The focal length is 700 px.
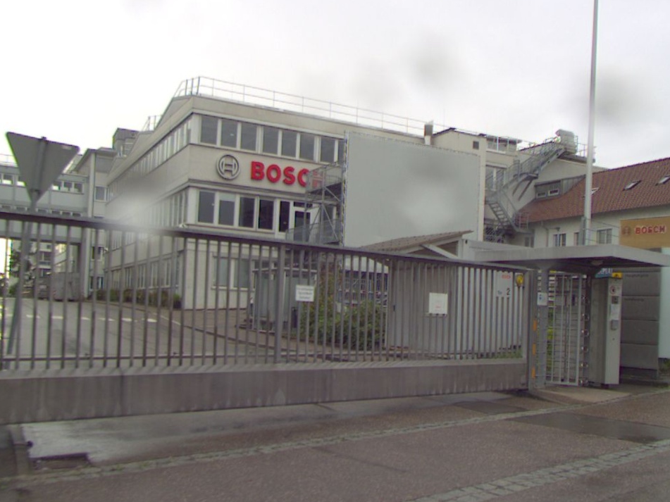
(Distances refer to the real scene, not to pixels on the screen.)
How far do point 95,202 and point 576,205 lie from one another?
172 ft

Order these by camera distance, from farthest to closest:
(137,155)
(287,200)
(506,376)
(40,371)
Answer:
(137,155) > (287,200) > (506,376) > (40,371)

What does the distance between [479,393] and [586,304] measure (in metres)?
3.13

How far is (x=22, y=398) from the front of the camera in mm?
6604

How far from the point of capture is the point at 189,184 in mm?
40190

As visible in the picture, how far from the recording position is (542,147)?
55.6m

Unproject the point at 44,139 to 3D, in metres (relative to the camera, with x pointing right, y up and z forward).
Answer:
(-3.42, 1.26, 8.18)

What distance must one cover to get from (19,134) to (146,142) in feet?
147

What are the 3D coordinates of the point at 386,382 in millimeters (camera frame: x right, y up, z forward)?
(715, -1785, 9766)

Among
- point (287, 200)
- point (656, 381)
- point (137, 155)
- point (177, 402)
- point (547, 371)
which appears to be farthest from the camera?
point (137, 155)

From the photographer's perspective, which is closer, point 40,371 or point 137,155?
point 40,371

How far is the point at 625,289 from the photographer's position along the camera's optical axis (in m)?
13.1

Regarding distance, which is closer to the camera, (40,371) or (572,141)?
(40,371)

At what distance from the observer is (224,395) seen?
8.05 metres

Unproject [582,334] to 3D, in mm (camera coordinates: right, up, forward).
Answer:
(4483, -1468, 12793)

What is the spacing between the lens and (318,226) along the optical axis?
38.8m

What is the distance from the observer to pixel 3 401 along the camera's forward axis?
649 cm

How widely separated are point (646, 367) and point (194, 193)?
30577mm

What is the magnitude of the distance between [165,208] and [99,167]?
37.8 metres

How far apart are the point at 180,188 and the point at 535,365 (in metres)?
32.7

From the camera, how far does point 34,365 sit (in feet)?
22.4

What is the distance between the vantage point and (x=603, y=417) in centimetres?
970

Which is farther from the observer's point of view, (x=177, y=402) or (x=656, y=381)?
(x=656, y=381)
